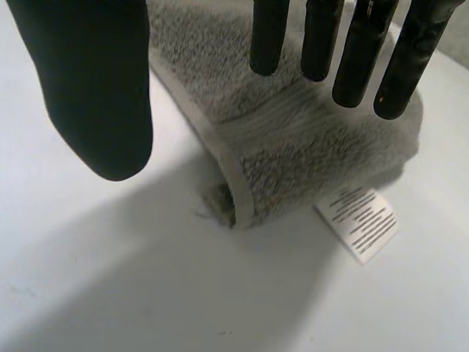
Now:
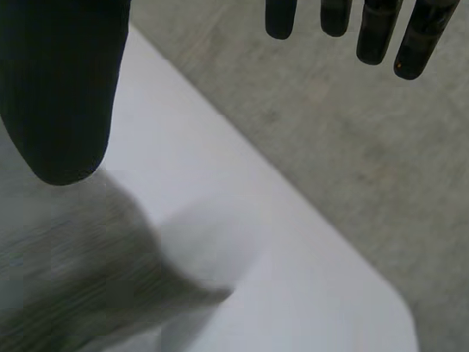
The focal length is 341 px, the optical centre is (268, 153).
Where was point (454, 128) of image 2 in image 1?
out of view
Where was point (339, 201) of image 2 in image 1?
out of view
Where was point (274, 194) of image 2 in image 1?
[453, 76]
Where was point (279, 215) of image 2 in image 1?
[464, 91]
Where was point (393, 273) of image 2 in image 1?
out of view
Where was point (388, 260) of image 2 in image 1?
out of view
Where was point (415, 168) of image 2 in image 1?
out of view
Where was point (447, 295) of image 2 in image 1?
out of view
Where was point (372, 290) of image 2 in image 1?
out of view
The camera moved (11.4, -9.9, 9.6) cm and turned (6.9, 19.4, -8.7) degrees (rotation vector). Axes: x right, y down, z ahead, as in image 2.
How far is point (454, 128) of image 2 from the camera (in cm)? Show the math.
Match in image 1: out of view, so can't triangulate
Estimated depth ≈ 56.2 cm
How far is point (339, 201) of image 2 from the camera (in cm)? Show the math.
Match in image 1: out of view, so can't triangulate
Estimated depth ≈ 64.6 cm
